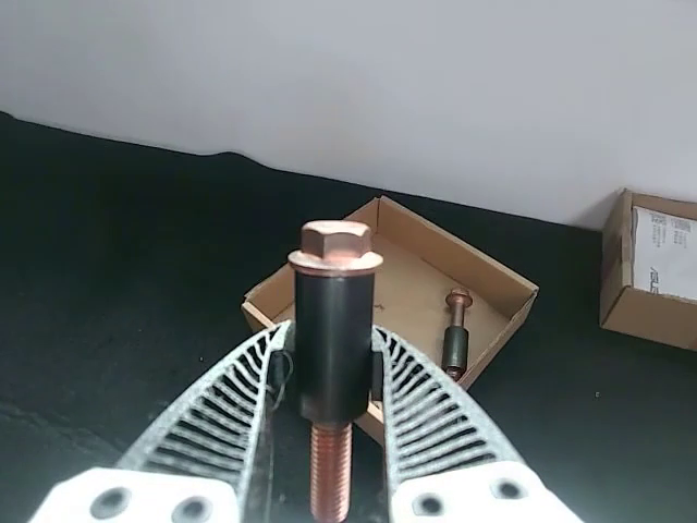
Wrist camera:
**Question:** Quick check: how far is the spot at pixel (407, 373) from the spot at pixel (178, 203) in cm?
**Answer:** 46.5cm

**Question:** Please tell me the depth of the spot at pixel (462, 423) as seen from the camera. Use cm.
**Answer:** 9.2cm

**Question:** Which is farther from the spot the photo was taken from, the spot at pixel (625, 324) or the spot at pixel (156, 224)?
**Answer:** the spot at pixel (156, 224)

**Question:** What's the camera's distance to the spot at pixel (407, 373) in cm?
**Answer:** 11.0cm

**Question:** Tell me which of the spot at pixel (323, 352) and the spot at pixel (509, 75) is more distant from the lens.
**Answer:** the spot at pixel (509, 75)

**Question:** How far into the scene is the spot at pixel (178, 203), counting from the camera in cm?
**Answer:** 51.9cm

